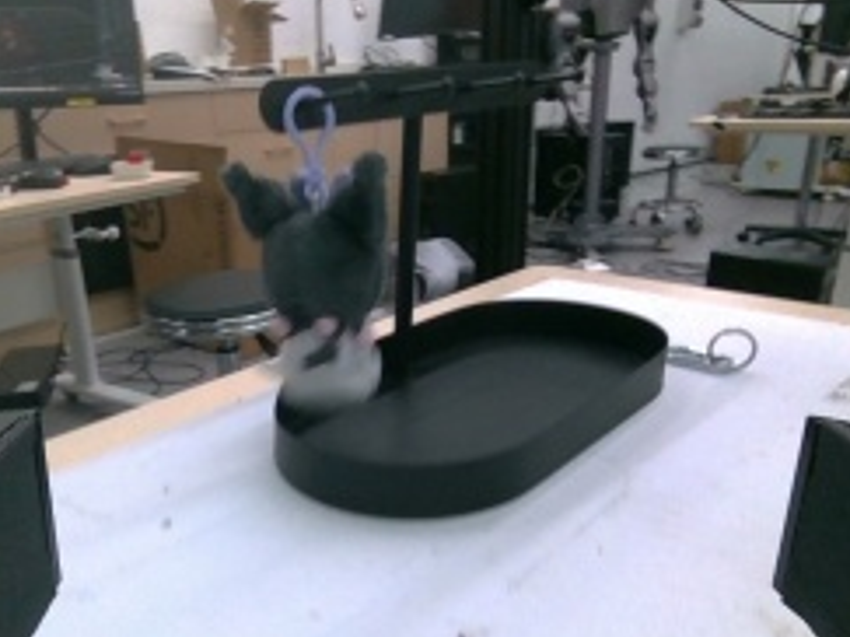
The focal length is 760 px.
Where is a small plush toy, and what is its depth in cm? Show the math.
Pixel: (316, 225)
Edge pixels: (305, 184), (323, 408)
Size in pixels = √((323 - 305)² + (408 - 184)²) = 225 px
Physical size ≈ 11.8 cm
Depth = focal length × physical size / size in pixels = 760 × 11.8 / 225 = 39.9 cm
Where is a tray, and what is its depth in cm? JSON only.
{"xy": [515, 376], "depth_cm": 51.8}
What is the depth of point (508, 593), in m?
0.31
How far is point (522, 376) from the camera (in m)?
0.52
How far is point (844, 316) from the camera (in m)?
0.66
